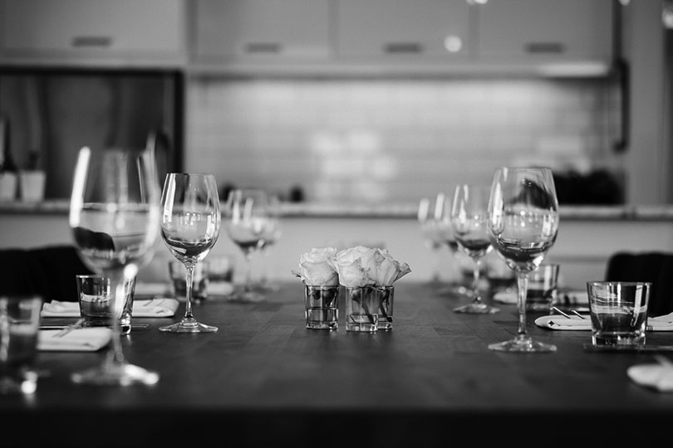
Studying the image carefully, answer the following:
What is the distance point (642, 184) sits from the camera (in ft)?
14.1

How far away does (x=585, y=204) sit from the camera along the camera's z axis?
4277 mm

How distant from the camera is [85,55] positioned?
14.0 ft

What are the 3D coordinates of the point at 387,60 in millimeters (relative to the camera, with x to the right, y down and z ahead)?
(276, -882, 4340)

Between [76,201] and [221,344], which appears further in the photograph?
[221,344]

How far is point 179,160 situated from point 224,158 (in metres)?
0.52

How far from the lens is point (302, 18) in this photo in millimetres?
4348

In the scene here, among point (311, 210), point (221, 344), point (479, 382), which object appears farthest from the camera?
point (311, 210)

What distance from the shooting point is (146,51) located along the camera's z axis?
425 cm

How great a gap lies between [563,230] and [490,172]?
1.61 meters

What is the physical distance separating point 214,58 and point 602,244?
233 cm

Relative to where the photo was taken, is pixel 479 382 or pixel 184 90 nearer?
pixel 479 382

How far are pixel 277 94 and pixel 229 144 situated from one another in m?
0.42

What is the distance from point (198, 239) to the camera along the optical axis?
3.55 feet

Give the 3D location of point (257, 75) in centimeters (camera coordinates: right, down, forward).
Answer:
(-46, -85, 461)

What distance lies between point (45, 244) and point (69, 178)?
1.05 m

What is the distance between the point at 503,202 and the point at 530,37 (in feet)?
11.8

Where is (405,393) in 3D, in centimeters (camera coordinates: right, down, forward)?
(6, 14, 65)

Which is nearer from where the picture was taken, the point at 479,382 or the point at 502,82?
the point at 479,382

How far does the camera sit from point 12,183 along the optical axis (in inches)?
145

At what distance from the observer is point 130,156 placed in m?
0.71

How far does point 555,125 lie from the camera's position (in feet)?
15.5

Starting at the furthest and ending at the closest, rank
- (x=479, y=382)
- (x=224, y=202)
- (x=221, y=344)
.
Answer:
1. (x=224, y=202)
2. (x=221, y=344)
3. (x=479, y=382)
